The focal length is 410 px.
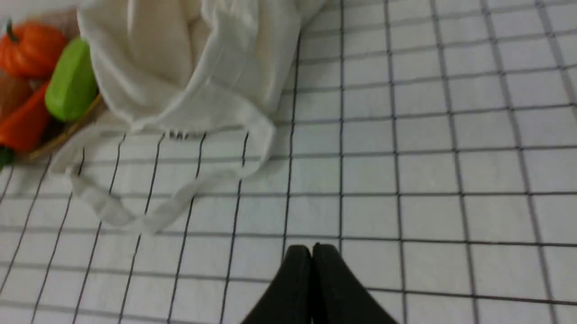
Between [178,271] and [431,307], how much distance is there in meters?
0.215

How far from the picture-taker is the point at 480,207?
1.055 ft

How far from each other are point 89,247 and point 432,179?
12.89 inches

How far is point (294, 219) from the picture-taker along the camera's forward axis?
358 millimetres

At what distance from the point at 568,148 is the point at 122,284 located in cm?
39.8

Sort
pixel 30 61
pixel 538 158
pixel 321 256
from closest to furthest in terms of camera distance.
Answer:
pixel 321 256 < pixel 538 158 < pixel 30 61

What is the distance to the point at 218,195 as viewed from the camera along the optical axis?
1.288 feet

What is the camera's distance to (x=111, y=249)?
395mm

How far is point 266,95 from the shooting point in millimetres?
385

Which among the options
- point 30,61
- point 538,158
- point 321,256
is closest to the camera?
point 321,256

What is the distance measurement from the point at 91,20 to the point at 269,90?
172 mm

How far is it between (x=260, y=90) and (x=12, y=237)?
304 mm

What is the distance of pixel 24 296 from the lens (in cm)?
39.7

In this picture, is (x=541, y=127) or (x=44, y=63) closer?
(x=541, y=127)

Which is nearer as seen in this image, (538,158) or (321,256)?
(321,256)

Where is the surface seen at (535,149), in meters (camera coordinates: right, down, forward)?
(0.200, -0.013, 0.333)

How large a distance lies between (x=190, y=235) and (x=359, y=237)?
157 millimetres

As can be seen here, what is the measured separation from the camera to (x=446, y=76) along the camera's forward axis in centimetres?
38.9

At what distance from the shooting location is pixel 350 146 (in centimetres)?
37.7

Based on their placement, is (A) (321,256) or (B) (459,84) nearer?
(A) (321,256)

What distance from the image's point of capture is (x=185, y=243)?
0.378m

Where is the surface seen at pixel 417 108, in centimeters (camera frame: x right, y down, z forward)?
(11.9, -5.4, 38.0)

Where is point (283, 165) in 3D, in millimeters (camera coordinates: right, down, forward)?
(-5, -1, 386)
